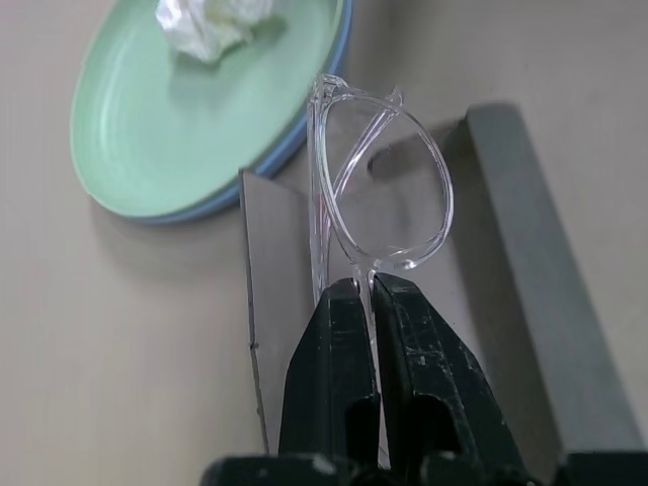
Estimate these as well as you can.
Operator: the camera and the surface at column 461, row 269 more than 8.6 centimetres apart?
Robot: Yep.
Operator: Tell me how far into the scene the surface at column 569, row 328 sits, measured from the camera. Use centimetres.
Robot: 12 centimetres.
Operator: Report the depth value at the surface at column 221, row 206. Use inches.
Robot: 8 inches.
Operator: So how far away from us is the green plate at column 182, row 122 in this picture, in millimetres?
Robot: 243 millimetres.
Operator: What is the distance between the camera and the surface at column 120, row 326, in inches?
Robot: 9 inches.
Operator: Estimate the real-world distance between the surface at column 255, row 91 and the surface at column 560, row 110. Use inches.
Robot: 6 inches.
